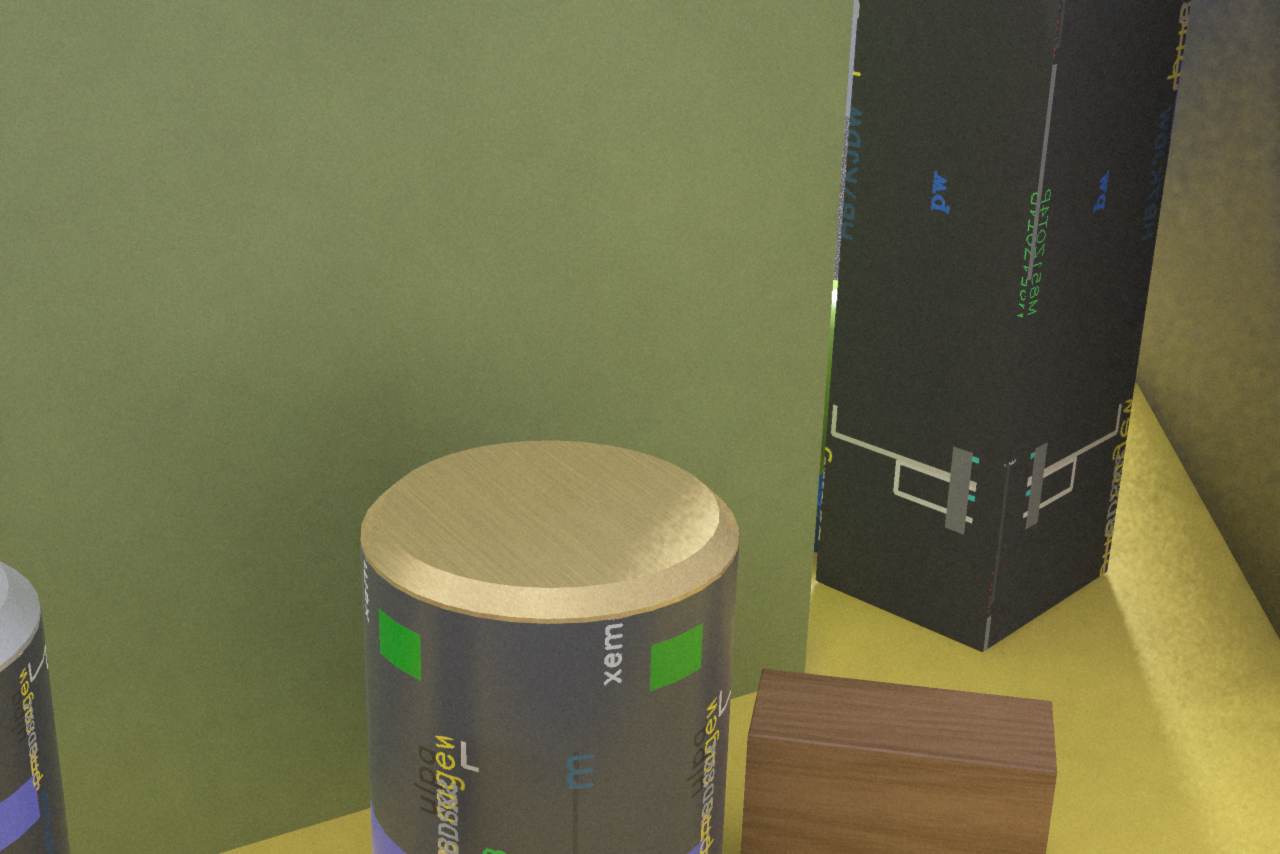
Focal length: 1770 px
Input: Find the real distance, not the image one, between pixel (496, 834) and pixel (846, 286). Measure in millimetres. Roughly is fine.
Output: 233 millimetres
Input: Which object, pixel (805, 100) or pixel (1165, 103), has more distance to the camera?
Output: Pixel (1165, 103)
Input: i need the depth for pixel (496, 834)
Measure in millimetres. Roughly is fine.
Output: 332 millimetres
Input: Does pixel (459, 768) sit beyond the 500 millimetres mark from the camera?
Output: No
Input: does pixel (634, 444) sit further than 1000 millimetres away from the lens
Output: No
